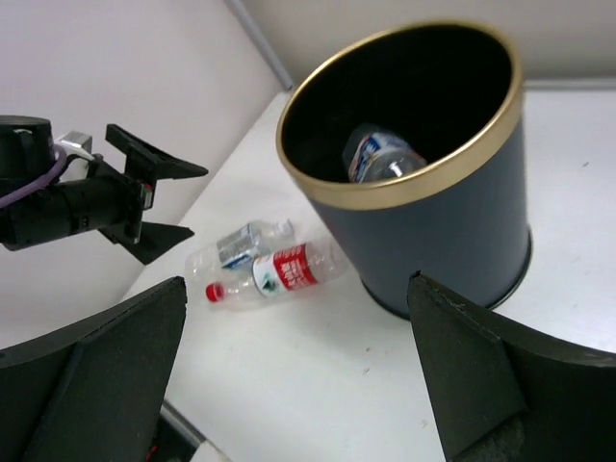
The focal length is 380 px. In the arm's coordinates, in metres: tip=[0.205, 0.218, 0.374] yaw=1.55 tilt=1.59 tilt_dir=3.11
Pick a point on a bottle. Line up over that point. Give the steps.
Bottle: pixel (315, 262)
Spot straight below the gripper: (452, 452)
Gap right in the image: about -0.121 m
Gap up in the image: about 0.238 m
Image right, in the arm's axes = (cos(yaw), sin(yaw)) = (cos(1.55), sin(1.55)) = (0.021, 1.000)
Image up, in the arm's axes = (-sin(yaw), cos(yaw)) = (-1.000, 0.021)
Move = gap right * image right + gap up * image up = -0.121 * (0.021, 1.000) + 0.238 * (-1.000, 0.021) = (-0.241, -0.116) m
Goal = tip + move = (0.205, 0.218) + (-0.241, -0.116) = (-0.036, 0.102) m
Length of the move = sqrt((-0.241)^2 + (-0.116)^2) = 0.267 m
Lined up before the move (within 0.02 m)? 0.267 >= 0.02, so no
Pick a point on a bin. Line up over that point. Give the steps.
Bin: pixel (439, 82)
Spot straight below the gripper: (452, 452)
Gap right in the image: about 0.099 m (measured in the arm's xy plane; from this camera angle, the point appears left of the landing spot)
Gap up in the image: about 0.309 m
Image right, in the arm's axes = (cos(yaw), sin(yaw)) = (cos(1.55), sin(1.55)) = (0.021, 1.000)
Image up, in the arm's axes = (-sin(yaw), cos(yaw)) = (-1.000, 0.021)
Move = gap right * image right + gap up * image up = 0.099 * (0.021, 1.000) + 0.309 * (-1.000, 0.021) = (-0.307, 0.105) m
Goal = tip + move = (0.205, 0.218) + (-0.307, 0.105) = (-0.102, 0.323) m
Length of the move = sqrt((-0.307)^2 + 0.105^2) = 0.324 m
Lined up before the move (within 0.02 m)? 0.324 >= 0.02, so no
